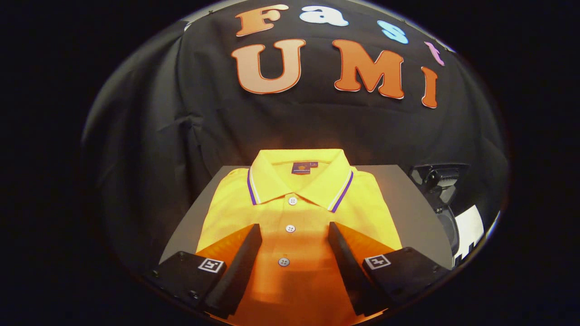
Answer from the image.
Question: Depth to the grey tabletop at (408, 203), please. (in centimetres) A rough figure will do. Number only.
Answer: 19

Question: which one is more distant pixel (395, 218) or pixel (376, 126)
Answer: pixel (376, 126)

Question: At what distance from the camera does pixel (345, 98) appear? (in centimetres) A rough figure will do. Number only.
Answer: 54

Question: Estimate depth: pixel (342, 132). (in centimetres) A rough figure will do. Number only.
Answer: 63

Question: What's the range from the camera to pixel (317, 64)? (in centimetres) A rough figure will do. Number only.
Answer: 46

Question: Pixel (303, 115) — depth? (in centimetres) A rough figure will do. Number only.
Answer: 60

Question: How much is the distance from the grey tabletop at (408, 203) to pixel (317, 64)? (in centimetres) A rough figure will do. Number only.
Answer: 62

